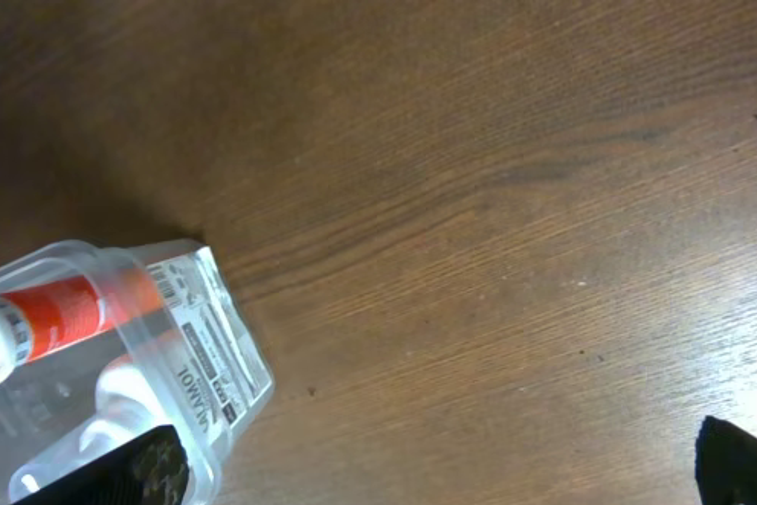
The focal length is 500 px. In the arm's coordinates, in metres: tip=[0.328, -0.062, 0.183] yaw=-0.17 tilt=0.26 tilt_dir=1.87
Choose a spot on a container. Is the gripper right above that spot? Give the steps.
Container: at (167, 366)
Going straight down, the gripper lands at: (464, 268)
Error right in the image: about -0.129 m
Error up in the image: about -0.031 m
Image right, in the arm's axes = (cos(yaw), sin(yaw)) = (cos(-0.17), sin(-0.17)) = (0.986, -0.169)
Image up, in the arm's axes = (-sin(yaw), cos(yaw)) = (0.169, 0.986)
Move = error right * image right + error up * image up = -0.129 * (0.986, -0.169) + (-0.031) * (0.169, 0.986) = (-0.132, -0.009) m
Goal = tip + move = (0.328, -0.062) + (-0.132, -0.009) = (0.196, -0.071) m
Length of the move = sqrt((-0.132)^2 + (-0.009)^2) = 0.132 m
Lined up (within 0.02 m)? 0.132 >= 0.02, so no
